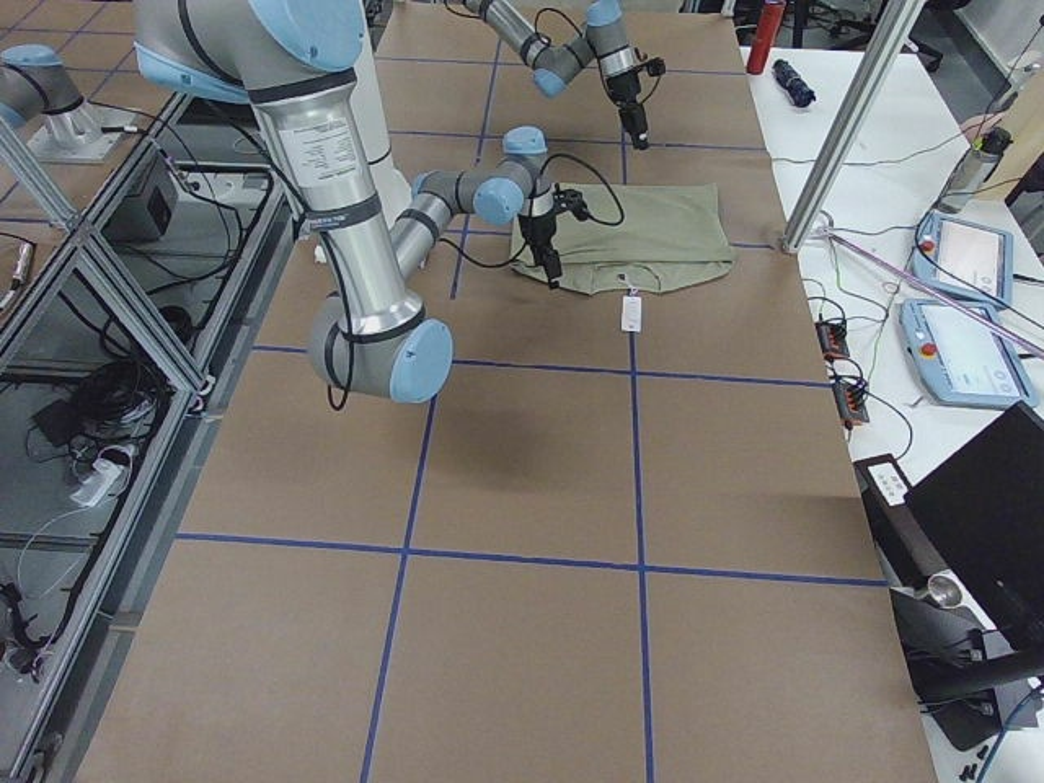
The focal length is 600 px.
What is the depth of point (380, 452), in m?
1.127
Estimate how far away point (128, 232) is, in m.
2.445
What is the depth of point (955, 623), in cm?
101.2
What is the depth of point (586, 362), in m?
1.253
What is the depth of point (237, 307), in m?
2.370
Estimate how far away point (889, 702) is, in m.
0.891
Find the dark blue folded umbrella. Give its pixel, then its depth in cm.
(787, 75), 204.3 cm
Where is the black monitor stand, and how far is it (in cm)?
(956, 667), 97.3 cm
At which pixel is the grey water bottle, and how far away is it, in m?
(987, 149), 1.551 m
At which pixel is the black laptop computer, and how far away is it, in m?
(974, 513), 0.883 m
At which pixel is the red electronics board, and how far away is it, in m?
(831, 335), 1.375 m
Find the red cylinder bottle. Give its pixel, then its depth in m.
(769, 25), 1.979 m
